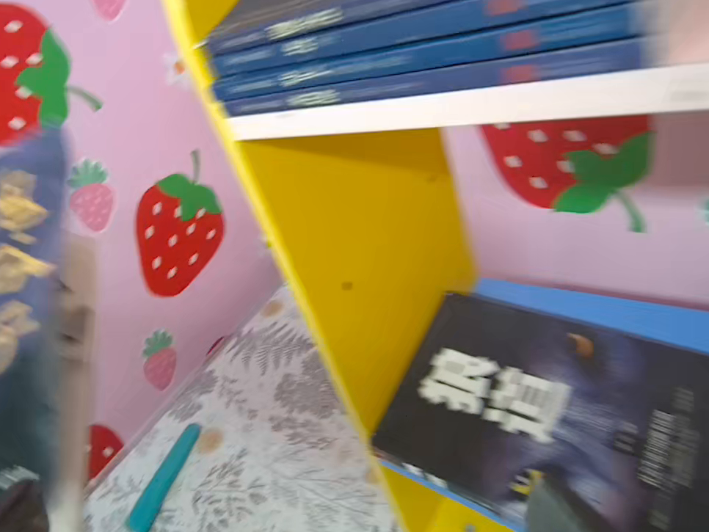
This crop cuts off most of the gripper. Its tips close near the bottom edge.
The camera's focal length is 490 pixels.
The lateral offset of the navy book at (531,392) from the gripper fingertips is 18 centimeters right.
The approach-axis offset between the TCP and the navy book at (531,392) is 20 centimeters.
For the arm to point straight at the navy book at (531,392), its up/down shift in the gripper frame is 17 centimeters down.
